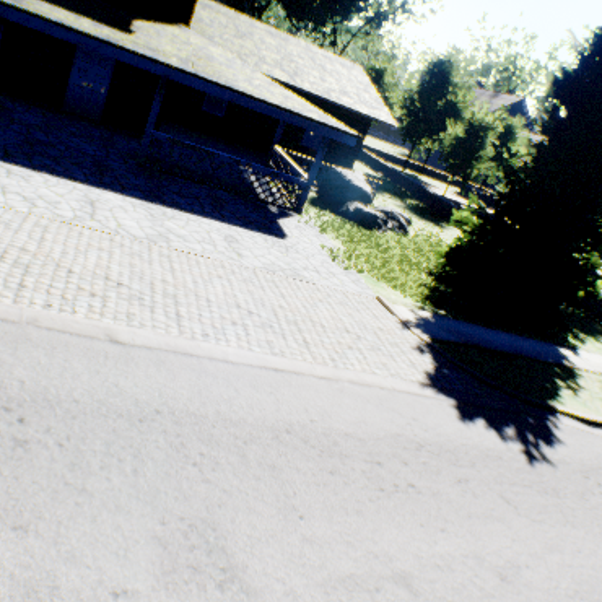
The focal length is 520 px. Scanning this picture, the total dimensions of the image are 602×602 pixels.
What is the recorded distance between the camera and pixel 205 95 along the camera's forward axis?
22573mm

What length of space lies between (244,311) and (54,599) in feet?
17.3

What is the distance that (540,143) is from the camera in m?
14.6

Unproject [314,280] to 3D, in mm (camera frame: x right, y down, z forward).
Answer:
(296, -505, 11490)

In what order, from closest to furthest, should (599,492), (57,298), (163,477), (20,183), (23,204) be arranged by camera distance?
(163,477), (57,298), (599,492), (23,204), (20,183)

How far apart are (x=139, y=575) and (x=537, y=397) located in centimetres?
821

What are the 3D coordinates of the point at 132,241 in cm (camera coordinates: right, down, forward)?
(-315, -115, 961)

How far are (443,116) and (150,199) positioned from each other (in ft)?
83.0

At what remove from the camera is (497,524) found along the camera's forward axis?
6.43 m

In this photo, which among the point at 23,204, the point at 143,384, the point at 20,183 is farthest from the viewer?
the point at 20,183

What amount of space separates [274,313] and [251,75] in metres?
9.42

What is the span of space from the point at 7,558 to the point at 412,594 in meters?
3.42

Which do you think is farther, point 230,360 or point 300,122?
point 300,122

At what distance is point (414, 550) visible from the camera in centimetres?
554

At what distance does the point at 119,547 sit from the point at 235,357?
3.35 m

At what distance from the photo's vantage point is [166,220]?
37.1 feet

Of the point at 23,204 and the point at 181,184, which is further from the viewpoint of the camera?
the point at 181,184

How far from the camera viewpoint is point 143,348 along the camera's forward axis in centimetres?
675

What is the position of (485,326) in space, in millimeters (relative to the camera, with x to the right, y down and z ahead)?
(4500, 545, 12893)

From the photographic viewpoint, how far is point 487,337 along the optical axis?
39.9ft

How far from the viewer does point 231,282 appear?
9601 millimetres

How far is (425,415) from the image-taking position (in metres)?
8.02
